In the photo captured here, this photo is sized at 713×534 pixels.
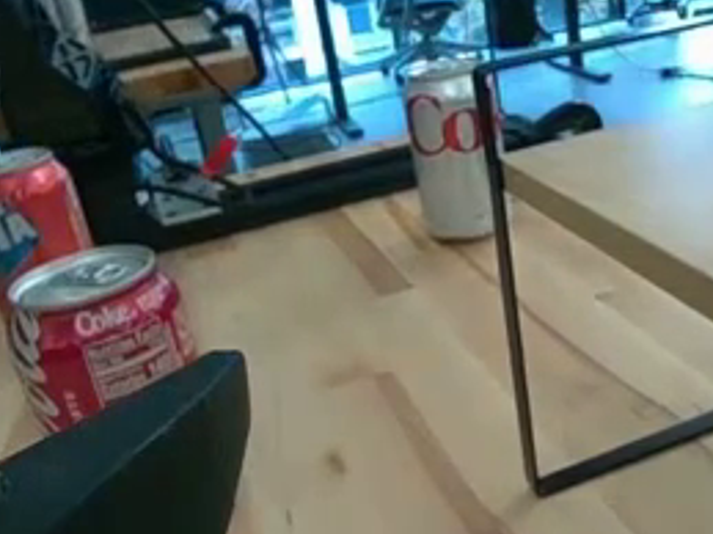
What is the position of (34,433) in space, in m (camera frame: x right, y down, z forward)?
(-0.180, 0.094, 0.538)

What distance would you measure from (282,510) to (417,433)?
74 mm

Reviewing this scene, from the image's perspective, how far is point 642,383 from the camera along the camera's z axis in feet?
1.394

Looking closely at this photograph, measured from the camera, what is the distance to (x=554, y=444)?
402 millimetres

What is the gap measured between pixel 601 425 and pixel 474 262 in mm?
213

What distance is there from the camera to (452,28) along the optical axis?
161.24 inches

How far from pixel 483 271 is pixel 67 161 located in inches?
13.65

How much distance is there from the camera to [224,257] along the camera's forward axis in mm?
735

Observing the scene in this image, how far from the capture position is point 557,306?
50.9 cm

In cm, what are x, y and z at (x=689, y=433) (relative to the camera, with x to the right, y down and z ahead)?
(14.9, 7.5, 38.3)

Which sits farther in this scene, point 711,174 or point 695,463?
point 695,463

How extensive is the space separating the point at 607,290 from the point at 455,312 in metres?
0.093

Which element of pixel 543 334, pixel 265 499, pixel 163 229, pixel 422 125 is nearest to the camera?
pixel 265 499

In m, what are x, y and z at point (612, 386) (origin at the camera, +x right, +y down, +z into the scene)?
(0.127, 0.060, 0.429)

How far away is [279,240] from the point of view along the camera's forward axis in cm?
74.0

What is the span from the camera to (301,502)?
41.6 centimetres

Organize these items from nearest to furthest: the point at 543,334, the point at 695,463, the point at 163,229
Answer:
the point at 695,463, the point at 543,334, the point at 163,229

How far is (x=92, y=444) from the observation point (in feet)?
0.271

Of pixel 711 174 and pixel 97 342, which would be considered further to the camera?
pixel 97 342

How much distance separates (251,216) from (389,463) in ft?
1.325

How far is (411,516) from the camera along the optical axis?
1.270 feet

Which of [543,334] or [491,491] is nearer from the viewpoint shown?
[491,491]

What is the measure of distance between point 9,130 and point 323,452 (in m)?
0.399
